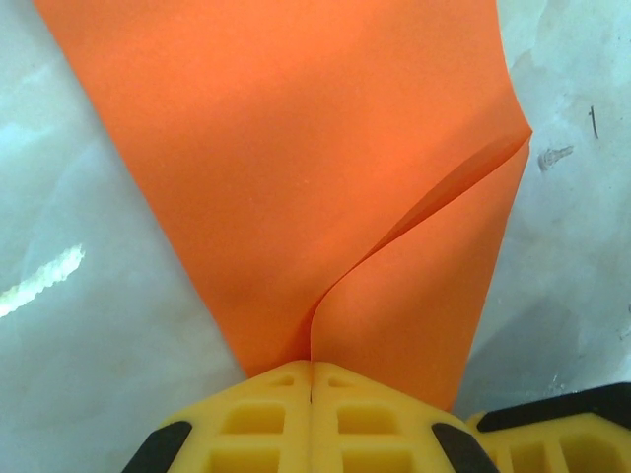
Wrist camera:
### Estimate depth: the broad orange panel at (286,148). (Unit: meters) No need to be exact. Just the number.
0.08

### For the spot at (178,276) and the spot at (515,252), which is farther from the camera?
spot at (515,252)

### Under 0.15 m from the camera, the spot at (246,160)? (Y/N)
Y

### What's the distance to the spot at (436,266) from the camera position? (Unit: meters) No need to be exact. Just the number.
0.10

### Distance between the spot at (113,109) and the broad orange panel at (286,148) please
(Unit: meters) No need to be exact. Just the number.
0.03

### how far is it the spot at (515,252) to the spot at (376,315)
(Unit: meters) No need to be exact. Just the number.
0.05

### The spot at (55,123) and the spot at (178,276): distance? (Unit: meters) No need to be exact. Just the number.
0.04

